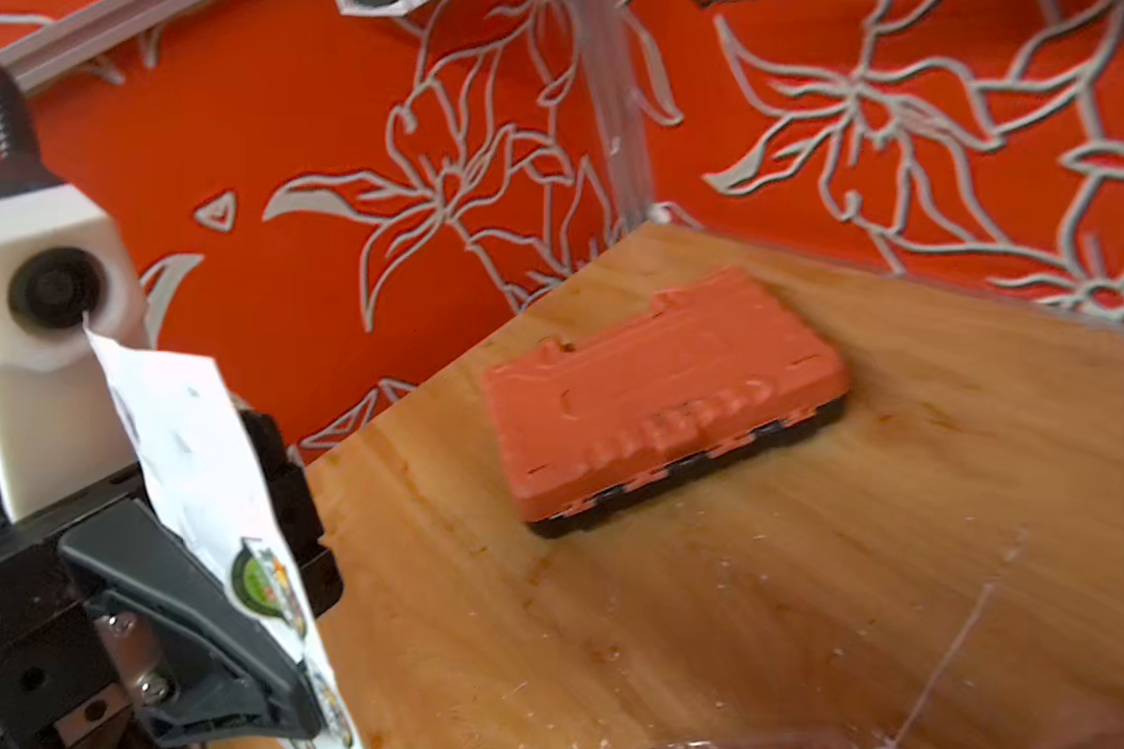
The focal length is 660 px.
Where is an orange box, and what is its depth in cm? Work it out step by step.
Pixel: (616, 414)
Edges: (500, 451), (811, 331)
Size in pixels = √((811 − 500)² + (451 − 331)²) = 333 px
Physical size ≈ 26.3 cm
Distance = focal length × physical size / size in pixels = 660 × 26.3 / 333 = 52.1 cm
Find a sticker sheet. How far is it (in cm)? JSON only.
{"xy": [205, 487], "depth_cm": 14.7}
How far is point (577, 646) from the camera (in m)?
0.46
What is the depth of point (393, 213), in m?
0.76
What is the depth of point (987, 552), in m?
0.40
